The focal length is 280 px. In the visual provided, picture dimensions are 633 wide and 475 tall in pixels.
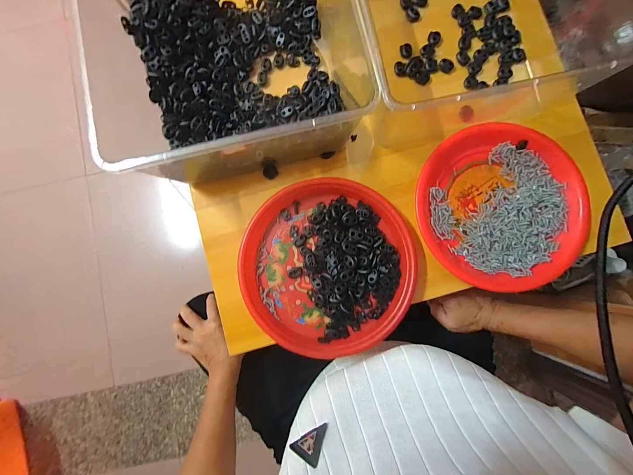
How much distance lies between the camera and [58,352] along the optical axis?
1.193m

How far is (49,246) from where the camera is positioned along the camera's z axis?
124.3 cm

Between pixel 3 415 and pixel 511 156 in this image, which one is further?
pixel 3 415

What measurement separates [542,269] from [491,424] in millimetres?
263

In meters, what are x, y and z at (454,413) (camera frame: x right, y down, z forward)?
(0.113, 0.143, 0.229)

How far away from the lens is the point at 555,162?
0.402 metres

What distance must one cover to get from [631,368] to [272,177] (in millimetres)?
494

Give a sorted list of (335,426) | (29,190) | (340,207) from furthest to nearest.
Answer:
(29,190) → (340,207) → (335,426)

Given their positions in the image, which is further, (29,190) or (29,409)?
(29,190)

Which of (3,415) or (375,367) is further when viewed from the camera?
(3,415)

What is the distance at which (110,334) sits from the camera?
937 millimetres

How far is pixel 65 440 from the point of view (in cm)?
89.1

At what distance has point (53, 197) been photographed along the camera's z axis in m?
1.238

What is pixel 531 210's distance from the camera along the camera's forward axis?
398mm

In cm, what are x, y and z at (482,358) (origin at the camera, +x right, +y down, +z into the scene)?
(29.6, 21.5, 50.1)

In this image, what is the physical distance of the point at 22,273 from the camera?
116.4 cm

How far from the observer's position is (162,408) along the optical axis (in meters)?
0.888

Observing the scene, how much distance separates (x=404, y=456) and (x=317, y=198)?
30.8 centimetres

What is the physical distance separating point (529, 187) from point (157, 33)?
560mm

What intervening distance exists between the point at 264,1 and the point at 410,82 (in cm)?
25.4

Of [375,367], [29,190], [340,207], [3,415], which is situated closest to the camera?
[375,367]

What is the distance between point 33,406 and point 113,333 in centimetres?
31.2

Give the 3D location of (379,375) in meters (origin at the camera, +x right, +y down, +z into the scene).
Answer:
(0.066, 0.144, 0.294)
